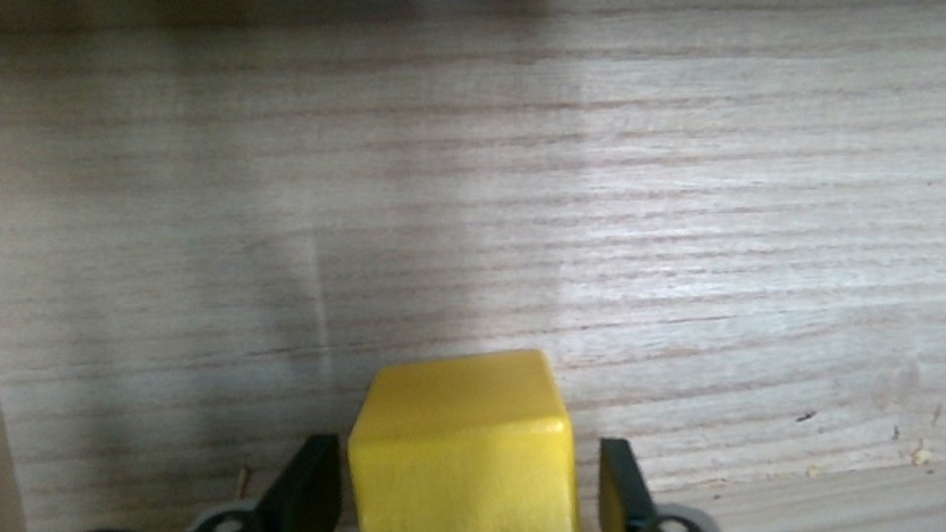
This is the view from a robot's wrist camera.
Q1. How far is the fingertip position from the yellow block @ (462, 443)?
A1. about 3.7 centimeters

